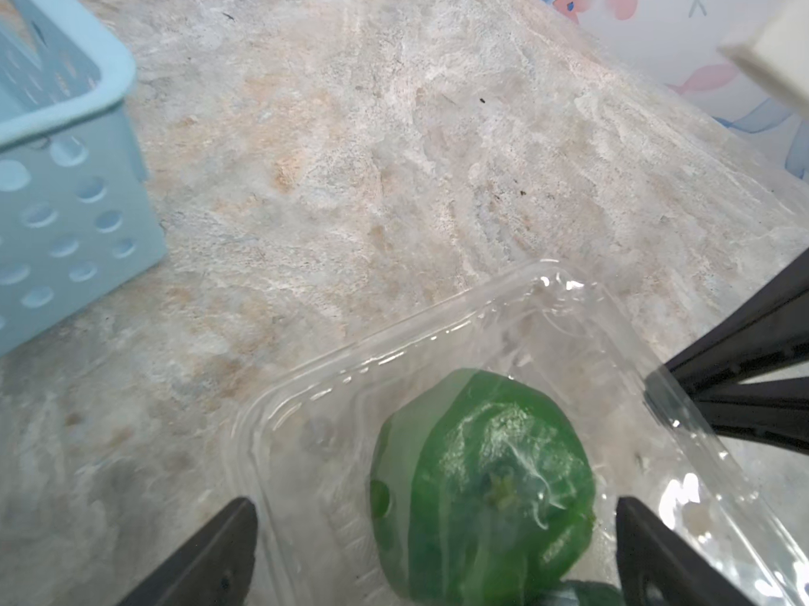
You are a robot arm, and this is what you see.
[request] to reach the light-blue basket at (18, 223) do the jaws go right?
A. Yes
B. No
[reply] B.
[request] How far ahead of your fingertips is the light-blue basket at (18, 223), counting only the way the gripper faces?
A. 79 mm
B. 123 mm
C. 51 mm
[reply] C.
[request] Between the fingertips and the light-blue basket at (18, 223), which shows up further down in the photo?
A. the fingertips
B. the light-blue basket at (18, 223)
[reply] A.
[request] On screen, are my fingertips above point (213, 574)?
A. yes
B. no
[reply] A.
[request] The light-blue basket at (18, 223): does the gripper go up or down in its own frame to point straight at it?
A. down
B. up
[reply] B.
